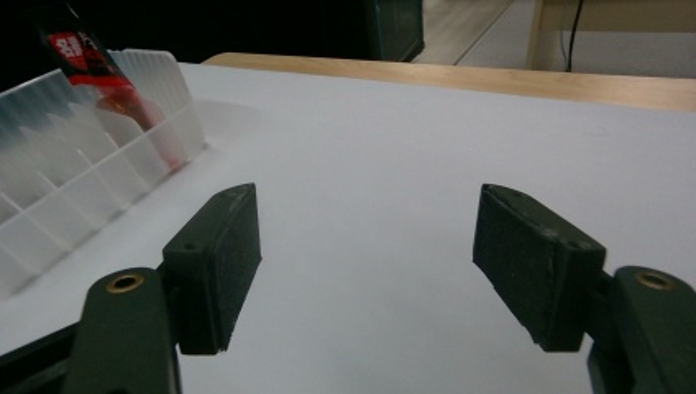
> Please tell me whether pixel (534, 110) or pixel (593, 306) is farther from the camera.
Pixel (534, 110).
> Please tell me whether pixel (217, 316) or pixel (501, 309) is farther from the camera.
Pixel (501, 309).
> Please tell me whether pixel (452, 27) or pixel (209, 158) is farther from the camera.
Pixel (452, 27).
